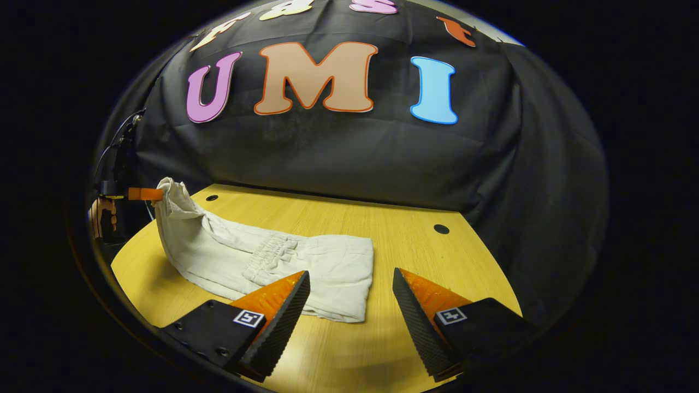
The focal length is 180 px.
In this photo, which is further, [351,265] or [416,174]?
[416,174]

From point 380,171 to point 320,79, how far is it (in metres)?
0.387

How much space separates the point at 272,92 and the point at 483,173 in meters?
0.804

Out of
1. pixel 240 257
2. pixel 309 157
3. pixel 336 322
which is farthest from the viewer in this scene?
pixel 309 157

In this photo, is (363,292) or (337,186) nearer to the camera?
(363,292)

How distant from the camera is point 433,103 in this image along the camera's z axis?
434 millimetres

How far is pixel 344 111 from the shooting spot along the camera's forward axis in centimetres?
46.7

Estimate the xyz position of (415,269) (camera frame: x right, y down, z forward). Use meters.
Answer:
(0.147, 0.179, 0.352)

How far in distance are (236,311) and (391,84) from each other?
2.069ft

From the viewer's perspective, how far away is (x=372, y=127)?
0.494m

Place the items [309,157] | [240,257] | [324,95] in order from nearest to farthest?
[240,257], [324,95], [309,157]

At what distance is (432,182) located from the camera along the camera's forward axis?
562 mm

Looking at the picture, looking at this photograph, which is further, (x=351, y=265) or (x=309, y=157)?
(x=309, y=157)

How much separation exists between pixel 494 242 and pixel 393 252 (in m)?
0.653

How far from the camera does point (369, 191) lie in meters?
0.611

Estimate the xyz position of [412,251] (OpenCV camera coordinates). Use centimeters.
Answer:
(15.9, 14.8, 41.1)

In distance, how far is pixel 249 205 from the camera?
1.806ft

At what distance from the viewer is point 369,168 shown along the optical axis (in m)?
0.559

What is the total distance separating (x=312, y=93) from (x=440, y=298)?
0.576 meters

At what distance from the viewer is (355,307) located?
232 mm

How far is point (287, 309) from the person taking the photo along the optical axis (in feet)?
0.273

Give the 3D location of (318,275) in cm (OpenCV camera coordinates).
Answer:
(-5.9, 15.4, 28.9)

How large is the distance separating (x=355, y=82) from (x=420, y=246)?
573mm
